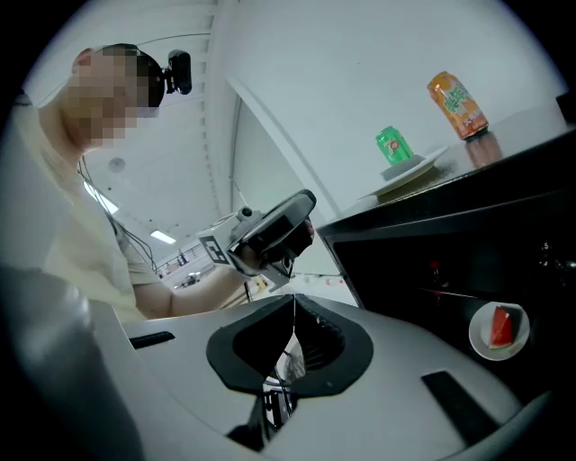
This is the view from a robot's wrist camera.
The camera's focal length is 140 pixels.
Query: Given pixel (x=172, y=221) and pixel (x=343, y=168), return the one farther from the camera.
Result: Pixel (x=172, y=221).
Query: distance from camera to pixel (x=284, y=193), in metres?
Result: 1.21 meters.
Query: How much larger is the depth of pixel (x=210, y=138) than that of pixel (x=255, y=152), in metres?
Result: 0.23 meters.
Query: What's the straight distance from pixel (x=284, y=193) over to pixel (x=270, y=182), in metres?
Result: 0.24 meters.
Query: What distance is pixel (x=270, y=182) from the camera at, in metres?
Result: 1.33 meters.
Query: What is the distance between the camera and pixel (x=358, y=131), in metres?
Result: 0.40 meters.
